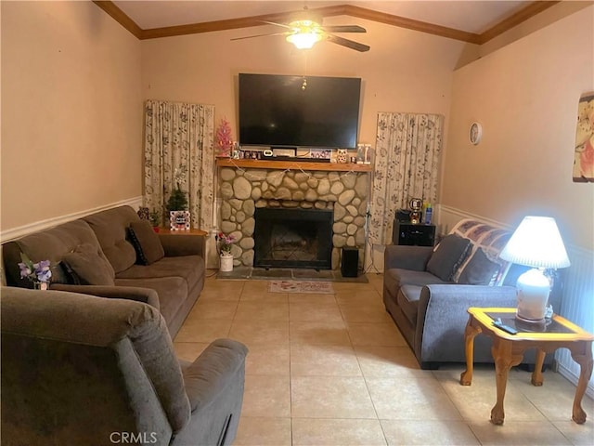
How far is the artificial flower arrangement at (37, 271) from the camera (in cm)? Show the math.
Edge pixels: (18, 265), (52, 275)
True size across the view ~ 20.2 cm
Size in the image = sqrt((52 - 18)**2 + (275 - 265)**2) = 35 px
Focal length ~ 430 px
Distance from the camera = focal length * true size / size in the image = 430 * 20.2 / 35 = 248.2 cm
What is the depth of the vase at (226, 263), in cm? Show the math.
Edge pixels: (226, 252), (226, 272)
True size across the view ~ 25.8 cm
Size in the image = 272 - 252 = 20 px
Distance from the camera = focal length * true size / size in the image = 430 * 25.8 / 20 = 554.7 cm
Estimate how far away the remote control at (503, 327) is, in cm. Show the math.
Edge pixels: (493, 321), (516, 333)
True size across the view ~ 15.4 cm
Size in the image = sqrt((516 - 493)**2 + (333 - 321)**2) = 26 px
Distance from the camera = focal length * true size / size in the image = 430 * 15.4 / 26 = 254.7 cm
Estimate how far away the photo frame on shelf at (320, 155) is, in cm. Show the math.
Edge pixels: (309, 153), (331, 154)
True size across the view ~ 28.2 cm
Size in the image = sqrt((331 - 309)**2 + (154 - 153)**2) = 22 px
Distance from the camera = focal length * true size / size in the image = 430 * 28.2 / 22 = 551.2 cm
